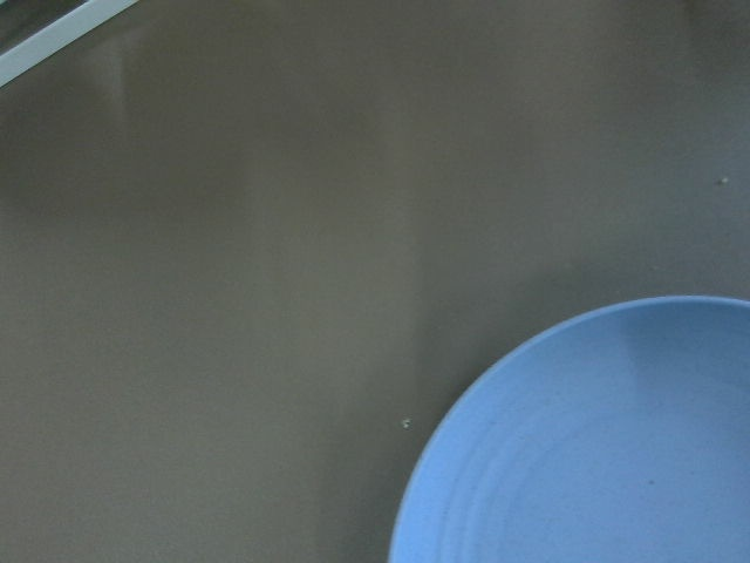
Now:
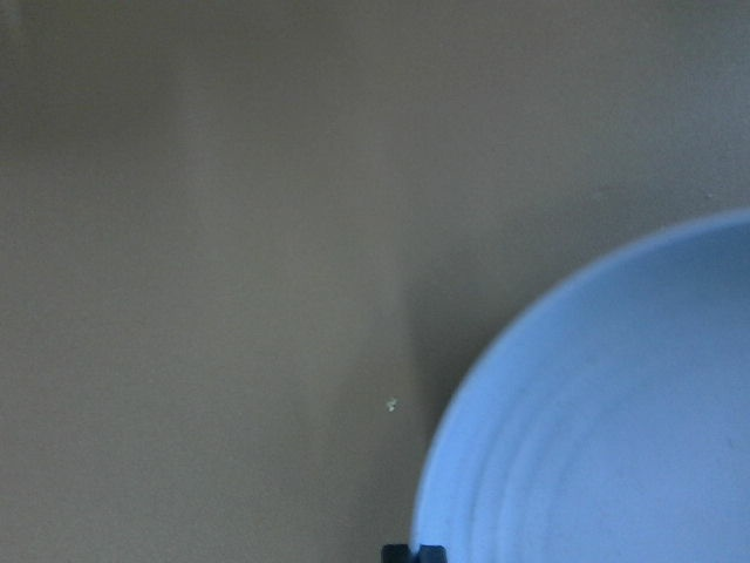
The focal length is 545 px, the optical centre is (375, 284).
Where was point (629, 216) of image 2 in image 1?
[593, 282]
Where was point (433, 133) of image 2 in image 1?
[443, 213]
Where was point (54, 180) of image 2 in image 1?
[151, 239]
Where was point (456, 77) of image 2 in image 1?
[462, 172]
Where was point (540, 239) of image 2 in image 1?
[524, 298]
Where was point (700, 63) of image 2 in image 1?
[650, 167]
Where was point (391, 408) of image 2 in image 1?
[406, 425]
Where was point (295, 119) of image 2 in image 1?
[338, 199]
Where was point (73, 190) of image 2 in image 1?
[166, 248]
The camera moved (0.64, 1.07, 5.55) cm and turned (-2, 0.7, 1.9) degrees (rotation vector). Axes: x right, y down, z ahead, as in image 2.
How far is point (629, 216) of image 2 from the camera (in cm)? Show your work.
Match in image 1: (593, 282)
Lens distortion: small
Corrected for the turn = (593, 282) rotated by (2, -0.7, -1.9) degrees = (585, 256)
Parallax in x = 585 - 629 = -44 px
Pixels from centre = 585 - 375 = 210 px
Depth = (focal length * move right - pixels from centre * move ahead) / parallax = (545 * 0.64 - 210 * 5.55) / (-44) = (348.8 - 1165.5) / (-44) = -816.7 / (-44) = 18.6 cm
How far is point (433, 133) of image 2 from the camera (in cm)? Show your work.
Match in image 1: (443, 213)
Lens distortion: small
Corrected for the turn = (443, 213) rotated by (2, -0.7, -1.9) degrees = (434, 192)
Parallax in y = 192 - 133 = 59 px
Pixels from centre = 192 - 284 = -92 px
Depth = (focal length * move down - pixels from centre * move ahead) / parallax = (545 * 1.07 - (-92) * 5.55) / 59 = (583.15 - (-510.6)) / 59 = 1093.75 / 59 = 18.5 cm
